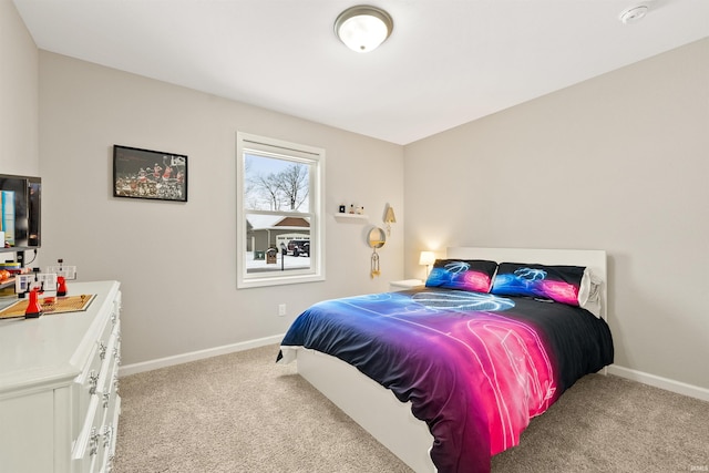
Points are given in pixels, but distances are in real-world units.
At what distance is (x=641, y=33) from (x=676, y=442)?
257 centimetres

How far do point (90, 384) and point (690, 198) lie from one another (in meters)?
3.59

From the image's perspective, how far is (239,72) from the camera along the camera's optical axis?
8.60 ft

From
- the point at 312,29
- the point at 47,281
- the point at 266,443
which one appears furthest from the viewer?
the point at 312,29

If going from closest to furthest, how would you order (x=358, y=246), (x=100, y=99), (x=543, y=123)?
1. (x=100, y=99)
2. (x=543, y=123)
3. (x=358, y=246)

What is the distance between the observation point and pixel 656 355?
2426 mm

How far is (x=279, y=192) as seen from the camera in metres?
3.61

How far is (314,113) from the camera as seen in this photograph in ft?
11.3

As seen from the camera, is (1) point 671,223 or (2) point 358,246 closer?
(1) point 671,223

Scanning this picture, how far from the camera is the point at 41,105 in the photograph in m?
2.29

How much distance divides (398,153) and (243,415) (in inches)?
147

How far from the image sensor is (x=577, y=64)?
2523mm

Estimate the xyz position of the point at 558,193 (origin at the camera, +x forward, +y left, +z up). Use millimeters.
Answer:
(2973, -1930, 408)

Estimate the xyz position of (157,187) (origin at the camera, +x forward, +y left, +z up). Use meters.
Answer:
(2.73, 1.70, 0.42)

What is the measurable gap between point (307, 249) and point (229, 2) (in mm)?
2474

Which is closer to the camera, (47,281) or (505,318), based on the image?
(47,281)

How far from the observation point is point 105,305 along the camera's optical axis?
4.66 feet

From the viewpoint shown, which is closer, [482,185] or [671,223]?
[671,223]

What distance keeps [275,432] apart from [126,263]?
1851 millimetres

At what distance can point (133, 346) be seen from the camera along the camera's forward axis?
8.60 ft

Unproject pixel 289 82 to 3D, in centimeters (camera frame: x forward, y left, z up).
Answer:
(279, 57, 136)

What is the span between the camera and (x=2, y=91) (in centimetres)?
169

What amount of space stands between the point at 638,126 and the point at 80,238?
4.47 metres
